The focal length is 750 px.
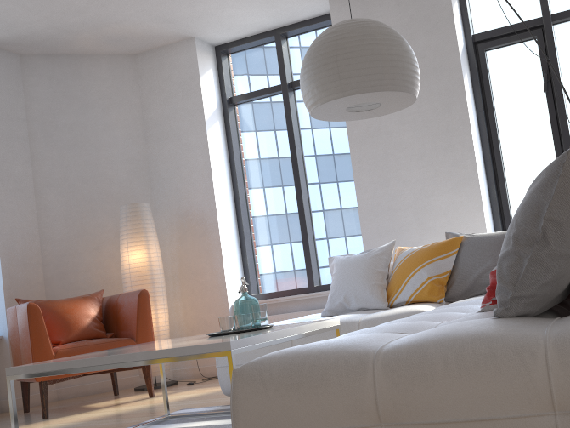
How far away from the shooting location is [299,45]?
6894 millimetres

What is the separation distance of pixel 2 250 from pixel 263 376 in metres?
4.80

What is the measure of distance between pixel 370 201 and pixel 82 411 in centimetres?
267

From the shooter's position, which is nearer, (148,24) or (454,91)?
(454,91)

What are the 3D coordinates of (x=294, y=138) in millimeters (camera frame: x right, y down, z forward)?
(86, -671, 6736)

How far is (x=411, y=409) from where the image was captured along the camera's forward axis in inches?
69.3

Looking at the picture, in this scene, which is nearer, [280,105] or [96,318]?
[96,318]

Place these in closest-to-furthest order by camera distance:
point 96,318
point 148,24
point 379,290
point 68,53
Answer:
point 379,290
point 96,318
point 148,24
point 68,53

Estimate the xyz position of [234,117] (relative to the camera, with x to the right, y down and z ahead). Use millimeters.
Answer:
(-466, -898, 7140)

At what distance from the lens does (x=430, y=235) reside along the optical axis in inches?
229

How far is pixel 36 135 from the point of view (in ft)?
22.0

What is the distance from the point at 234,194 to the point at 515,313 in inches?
202

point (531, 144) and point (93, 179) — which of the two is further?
point (93, 179)

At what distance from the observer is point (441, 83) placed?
19.1 ft

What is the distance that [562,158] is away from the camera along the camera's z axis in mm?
1925

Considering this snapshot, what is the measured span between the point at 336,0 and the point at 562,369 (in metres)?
5.09

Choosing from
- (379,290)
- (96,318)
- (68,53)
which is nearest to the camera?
(379,290)

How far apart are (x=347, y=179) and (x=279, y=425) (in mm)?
4841

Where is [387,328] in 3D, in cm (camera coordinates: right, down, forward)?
(33, 37, 240)

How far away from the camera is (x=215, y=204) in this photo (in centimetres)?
666

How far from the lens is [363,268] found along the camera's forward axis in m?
4.81

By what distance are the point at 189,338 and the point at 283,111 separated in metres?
3.53

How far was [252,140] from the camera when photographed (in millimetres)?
7059
